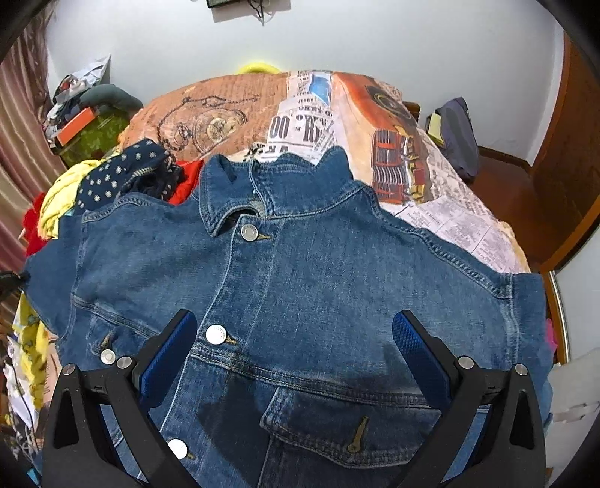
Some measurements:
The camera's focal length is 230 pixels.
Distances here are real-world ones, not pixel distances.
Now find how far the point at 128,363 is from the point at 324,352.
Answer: 12.9 centimetres
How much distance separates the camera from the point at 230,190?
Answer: 24.3 centimetres
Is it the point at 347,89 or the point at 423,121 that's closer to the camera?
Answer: The point at 347,89
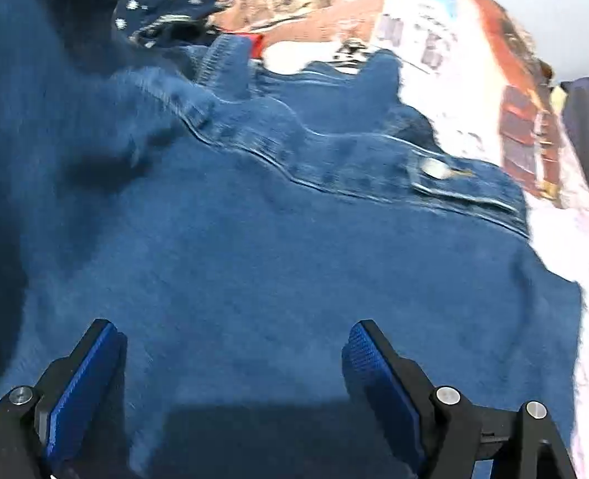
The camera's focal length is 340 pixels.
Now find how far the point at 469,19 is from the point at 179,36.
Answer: 41.9 centimetres
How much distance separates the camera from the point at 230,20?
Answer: 40.9 centimetres
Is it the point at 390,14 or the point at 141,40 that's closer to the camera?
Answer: The point at 141,40
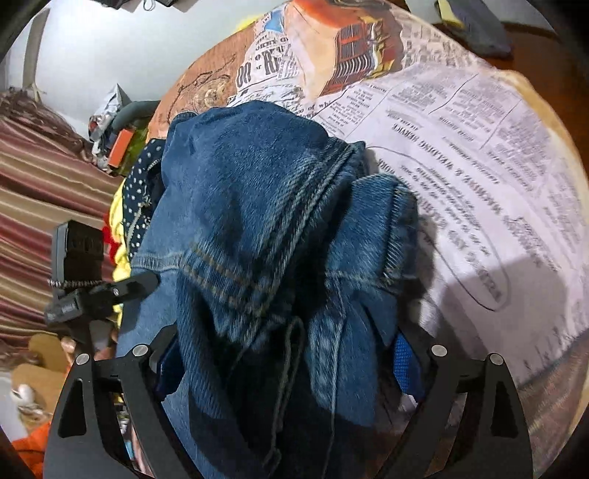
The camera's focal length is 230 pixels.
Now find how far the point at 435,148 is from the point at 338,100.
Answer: 10.6 centimetres
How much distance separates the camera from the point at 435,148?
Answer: 10.8 centimetres
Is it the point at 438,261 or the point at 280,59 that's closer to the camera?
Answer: The point at 438,261
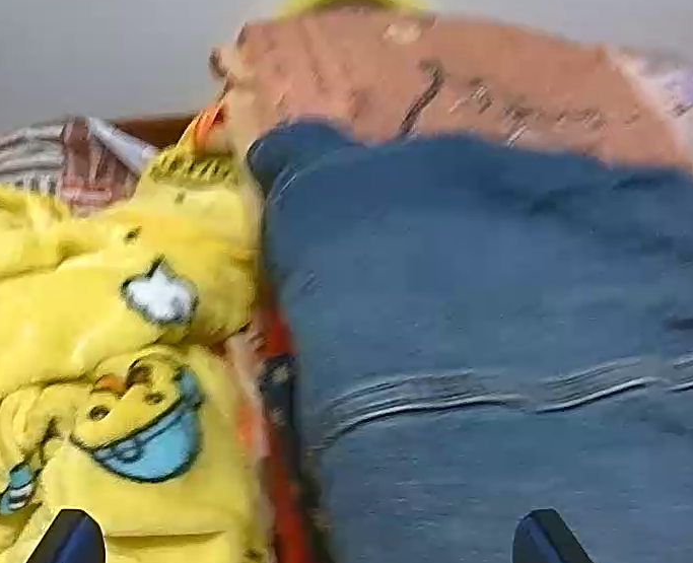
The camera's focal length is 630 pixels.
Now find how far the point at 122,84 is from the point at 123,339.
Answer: 120.3 centimetres
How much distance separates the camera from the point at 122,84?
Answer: 132.5 centimetres
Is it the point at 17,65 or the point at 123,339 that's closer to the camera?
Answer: The point at 123,339
